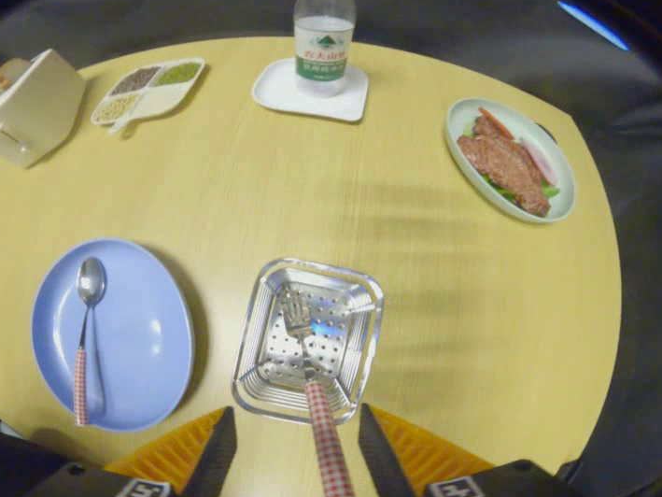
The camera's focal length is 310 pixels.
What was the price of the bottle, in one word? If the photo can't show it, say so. Unknown
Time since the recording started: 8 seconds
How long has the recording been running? The recording has been running for 8 seconds.
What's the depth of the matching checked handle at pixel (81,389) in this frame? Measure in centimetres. about 19.2 cm
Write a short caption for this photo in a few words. Gripper over a table with dishes and cutlery
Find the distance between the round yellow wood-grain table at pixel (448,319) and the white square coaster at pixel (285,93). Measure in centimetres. about 35.3 cm
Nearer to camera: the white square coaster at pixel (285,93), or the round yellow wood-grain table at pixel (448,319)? the round yellow wood-grain table
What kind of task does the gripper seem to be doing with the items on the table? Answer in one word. Tidying
